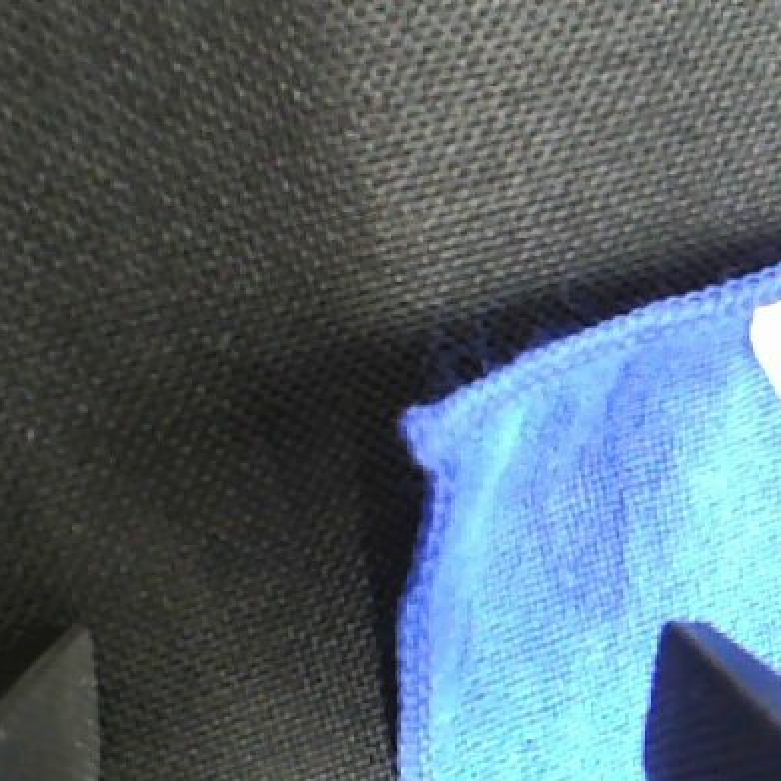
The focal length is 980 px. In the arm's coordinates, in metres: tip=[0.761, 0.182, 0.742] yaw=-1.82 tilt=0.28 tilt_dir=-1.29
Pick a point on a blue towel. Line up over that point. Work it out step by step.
Blue towel: at (626, 488)
Going straight down, the gripper lands at: (351, 660)
Error right in the picture ≈ 0.038 m
Error up in the picture ≈ 0.022 m
Picture right, in the arm's axes = (cos(yaw), sin(yaw)) = (cos(-1.82), sin(-1.82)) = (-0.247, -0.969)
Picture up, in the arm's axes = (-sin(yaw), cos(yaw)) = (0.969, -0.247)
Move = error right * picture right + error up * picture up = 0.038 * (-0.247, -0.969) + 0.022 * (0.969, -0.247) = (0.012, -0.042) m
Target = tip + move = (0.761, 0.182) + (0.012, -0.042) = (0.773, 0.140) m
Distance to move = sqrt(0.012^2 + (-0.042)^2) = 0.044 m
Lined up before moving (within 0.02 m)? 0.044 >= 0.02, so no
